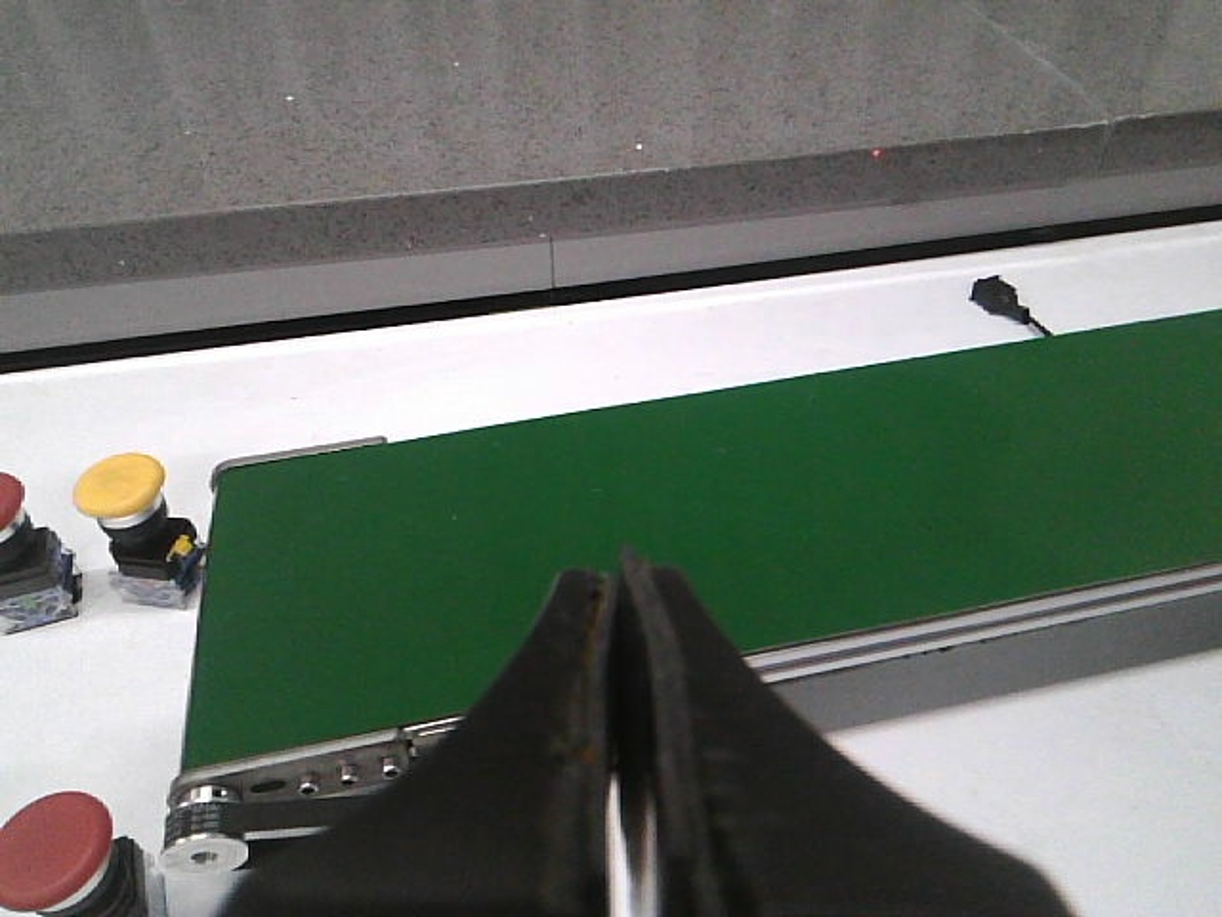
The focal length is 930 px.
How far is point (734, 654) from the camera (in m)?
0.094
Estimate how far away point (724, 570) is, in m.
0.386
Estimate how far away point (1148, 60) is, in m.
0.685
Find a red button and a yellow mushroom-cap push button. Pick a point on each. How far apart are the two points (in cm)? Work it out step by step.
Red button: pixel (58, 841), depth ≈ 30.3 cm
Yellow mushroom-cap push button: pixel (155, 549), depth ≈ 43.8 cm
Offset in the image plane ≈ 8.2 cm
Depth offset = 43.8 − 30.3 = 13.5 cm
Straight-line distance = √(offset in the image plane² + depth offset²) = √(8.2² + 13.5²) = 15.8 cm
